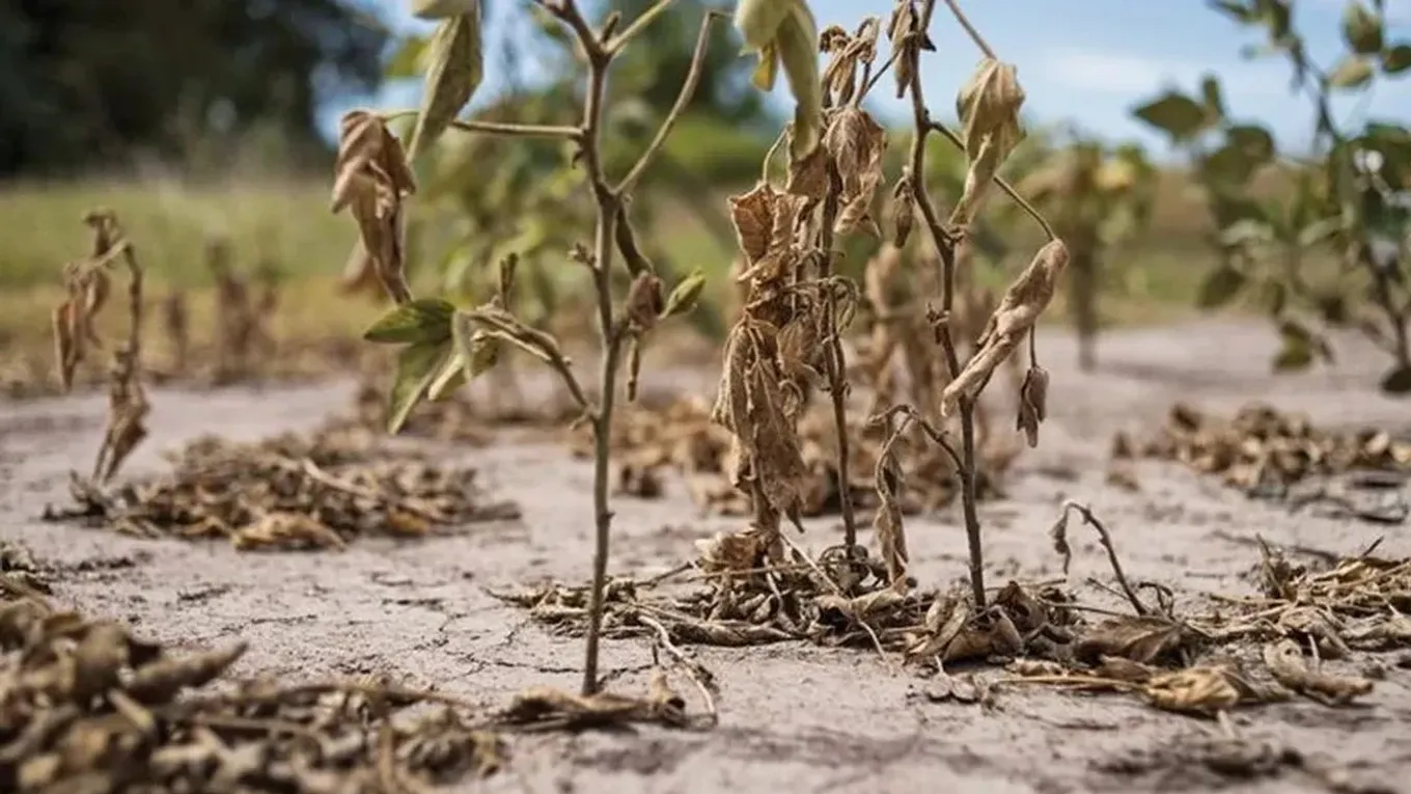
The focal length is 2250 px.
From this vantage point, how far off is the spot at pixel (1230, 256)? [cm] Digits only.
218.1
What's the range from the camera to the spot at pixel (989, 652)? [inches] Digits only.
50.0
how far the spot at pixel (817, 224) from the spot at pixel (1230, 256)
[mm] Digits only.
950
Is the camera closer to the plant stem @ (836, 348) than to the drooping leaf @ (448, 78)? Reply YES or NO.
NO
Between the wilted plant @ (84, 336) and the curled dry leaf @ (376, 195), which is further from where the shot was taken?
wilted plant
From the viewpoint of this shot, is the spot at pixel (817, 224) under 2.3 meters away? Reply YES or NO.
YES
